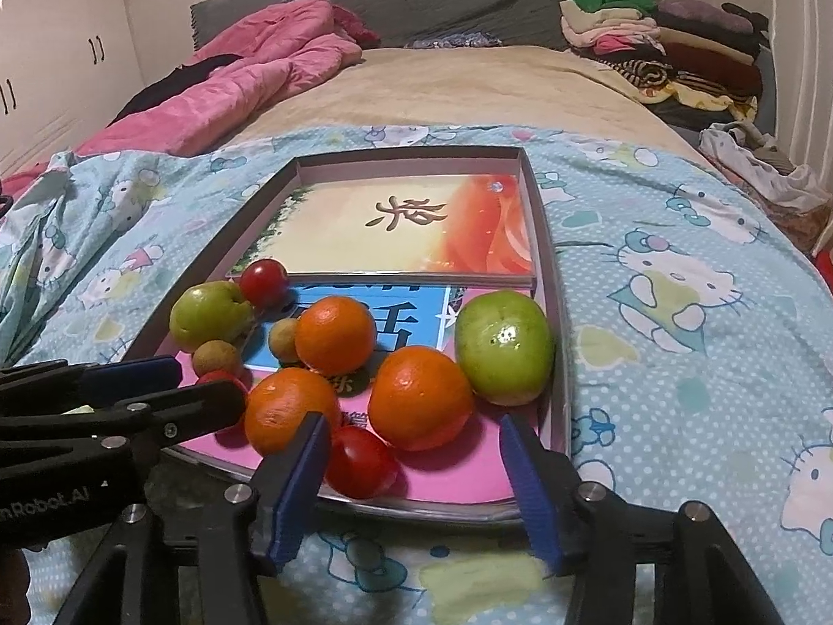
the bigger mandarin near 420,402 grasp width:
38 mm
